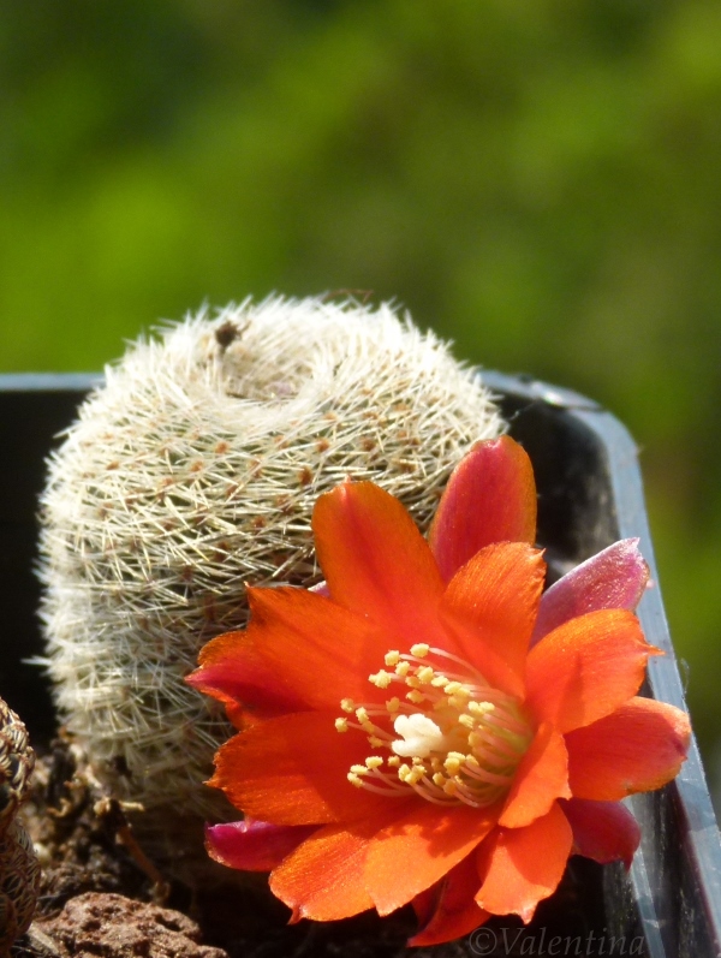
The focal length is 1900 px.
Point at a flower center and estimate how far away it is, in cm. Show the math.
Location: (439, 732)
Edge pixels: (340, 703), (523, 754)
Size in the image = √((523 - 340)² + (754 - 703)²) = 190 px
Physical size ≈ 1.5 cm
Depth = focal length · physical size / size in the image = 1900 · 1.5 / 190 = 15.0 cm
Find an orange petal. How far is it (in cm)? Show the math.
Location: (297, 772)
Edge pixels: (215, 760), (419, 801)
Size in the image = √((419 - 215)² + (801 - 760)²) = 208 px
Physical size ≈ 1.7 cm
Depth = focal length · physical size / size in the image = 1900 · 1.7 / 208 = 15.5 cm
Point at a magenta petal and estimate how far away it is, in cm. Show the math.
Location: (595, 587)
Edge pixels: (531, 637), (643, 559)
Size in the image = √((643 - 531)² + (637 - 559)²) = 136 px
Physical size ≈ 1.1 cm
Depth = focal length · physical size / size in the image = 1900 · 1.1 / 136 = 15.4 cm
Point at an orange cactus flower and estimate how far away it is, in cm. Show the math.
Location: (438, 712)
Edge pixels: (236, 867), (636, 542)
Size in the image = √((636 - 236)² + (867 - 542)²) = 515 px
Physical size ≈ 4.1 cm
Depth = focal length · physical size / size in the image = 1900 · 4.1 / 515 = 15.1 cm
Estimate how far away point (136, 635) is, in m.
0.177
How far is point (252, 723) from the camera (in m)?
0.153
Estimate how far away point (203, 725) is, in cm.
17.5
